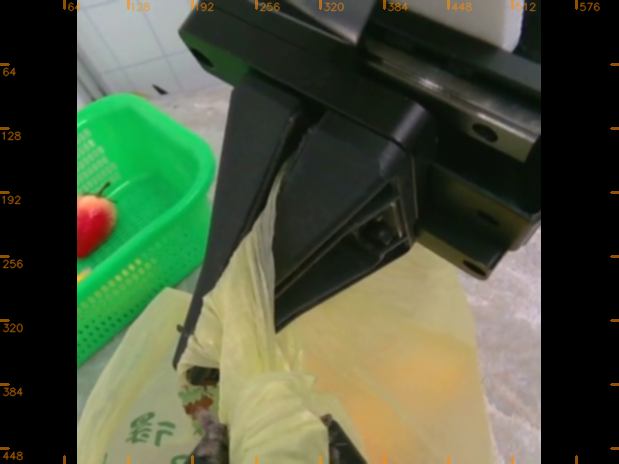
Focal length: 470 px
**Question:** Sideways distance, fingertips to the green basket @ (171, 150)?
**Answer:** Best guess: 10.0 centimetres left.

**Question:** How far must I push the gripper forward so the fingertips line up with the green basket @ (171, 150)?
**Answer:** That'd be 41.7 centimetres.

